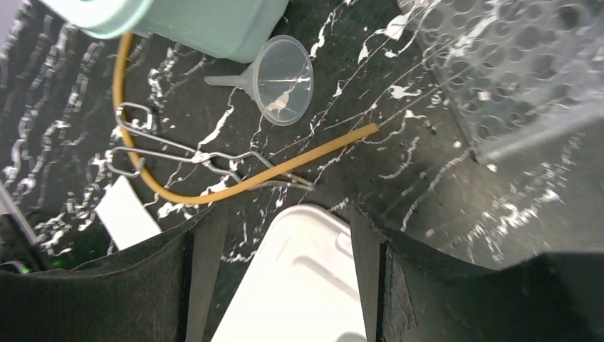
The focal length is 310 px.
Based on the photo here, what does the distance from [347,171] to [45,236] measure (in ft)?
1.328

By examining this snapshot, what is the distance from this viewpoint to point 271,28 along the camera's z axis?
25.3 cm

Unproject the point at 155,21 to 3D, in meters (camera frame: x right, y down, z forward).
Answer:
(-0.077, -0.080, 0.160)

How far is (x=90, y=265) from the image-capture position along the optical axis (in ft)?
0.257

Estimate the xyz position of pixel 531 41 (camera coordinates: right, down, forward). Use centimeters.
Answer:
(14.6, -8.4, 19.5)

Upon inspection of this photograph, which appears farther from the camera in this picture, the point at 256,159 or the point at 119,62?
the point at 119,62

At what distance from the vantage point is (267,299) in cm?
26.0

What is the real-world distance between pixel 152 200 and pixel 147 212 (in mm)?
14

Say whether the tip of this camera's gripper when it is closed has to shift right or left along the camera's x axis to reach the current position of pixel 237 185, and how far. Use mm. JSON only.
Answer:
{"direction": "left", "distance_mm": 49}

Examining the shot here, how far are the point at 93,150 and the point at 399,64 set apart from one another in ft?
1.128

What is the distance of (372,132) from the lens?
0.766 ft

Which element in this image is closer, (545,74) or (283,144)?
(545,74)

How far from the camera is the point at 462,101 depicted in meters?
0.211

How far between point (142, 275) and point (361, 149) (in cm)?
19.4

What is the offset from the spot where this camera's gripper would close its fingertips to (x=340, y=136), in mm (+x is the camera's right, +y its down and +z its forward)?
(38, -48, 97)

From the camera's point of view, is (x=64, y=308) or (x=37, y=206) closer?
(x=64, y=308)

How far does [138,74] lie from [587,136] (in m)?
0.385

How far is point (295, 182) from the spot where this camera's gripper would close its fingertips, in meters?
0.112

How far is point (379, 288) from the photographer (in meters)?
0.096

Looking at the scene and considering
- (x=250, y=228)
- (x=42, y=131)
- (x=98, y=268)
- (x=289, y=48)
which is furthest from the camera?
(x=42, y=131)

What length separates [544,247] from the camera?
19.7 cm

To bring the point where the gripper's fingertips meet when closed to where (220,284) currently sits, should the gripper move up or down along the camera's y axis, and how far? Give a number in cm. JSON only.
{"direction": "down", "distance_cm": 8.7}

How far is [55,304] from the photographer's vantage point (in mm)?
48

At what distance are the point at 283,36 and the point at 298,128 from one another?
0.251 ft

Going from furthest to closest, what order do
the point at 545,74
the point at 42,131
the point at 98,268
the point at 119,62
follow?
the point at 42,131 > the point at 119,62 > the point at 545,74 > the point at 98,268

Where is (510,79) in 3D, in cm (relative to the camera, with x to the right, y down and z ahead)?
(13.5, -6.2, 19.9)

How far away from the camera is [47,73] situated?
15.15 inches
